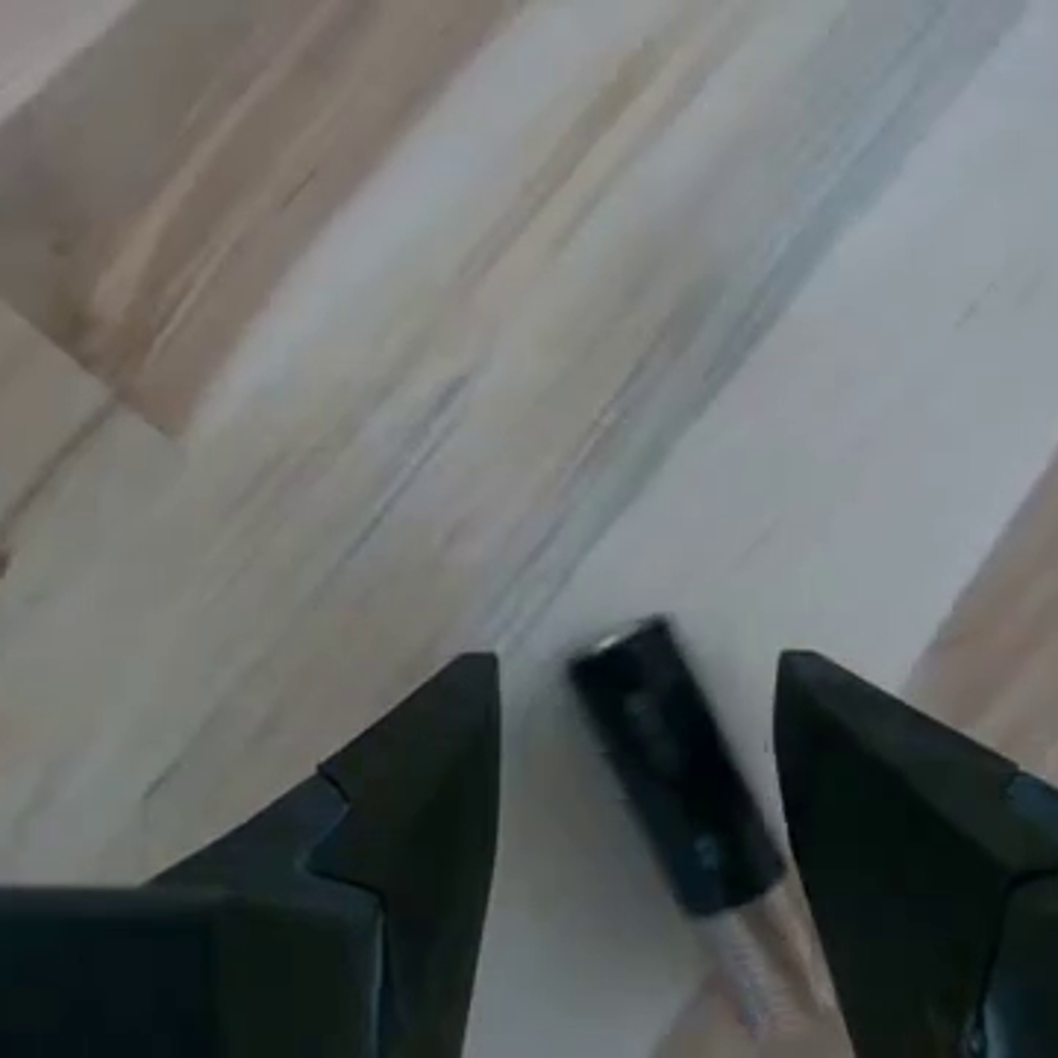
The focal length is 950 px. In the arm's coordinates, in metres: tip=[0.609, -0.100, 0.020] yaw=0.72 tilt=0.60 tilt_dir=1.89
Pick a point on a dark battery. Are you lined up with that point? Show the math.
Dark battery: pixel (677, 771)
Spot straight below the gripper: (628, 696)
Error right in the picture ≈ 0.006 m
Error up in the picture ≈ -0.009 m
Picture right, in the arm's axes = (cos(yaw), sin(yaw)) = (cos(0.72), sin(0.72)) = (0.752, 0.659)
Picture up, in the arm's axes = (-sin(yaw), cos(yaw)) = (-0.659, 0.752)
Move = error right × picture right + error up × picture up = 0.006 × (0.752, 0.659) + (-0.009) × (-0.659, 0.752) = (0.010, -0.003) m
Target = tip + move = (0.609, -0.100) + (0.010, -0.003) = (0.619, -0.103) m
Distance to move = √(0.010² + (-0.003)²) = 0.010 m
Lined up (within 0.02 m)? 0.010 < 0.02, so yes
